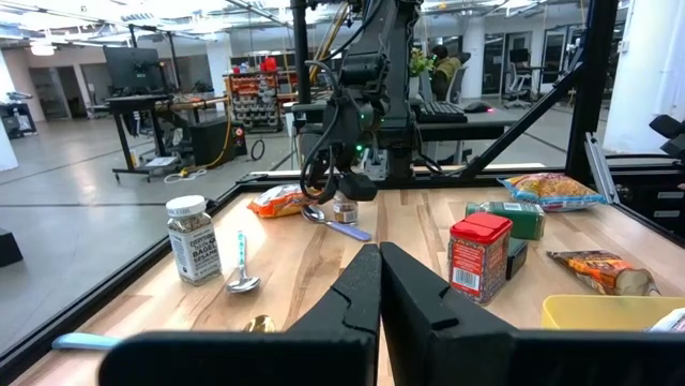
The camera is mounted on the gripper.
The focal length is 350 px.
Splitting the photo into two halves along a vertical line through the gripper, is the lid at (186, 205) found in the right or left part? left
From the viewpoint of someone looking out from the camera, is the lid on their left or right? left
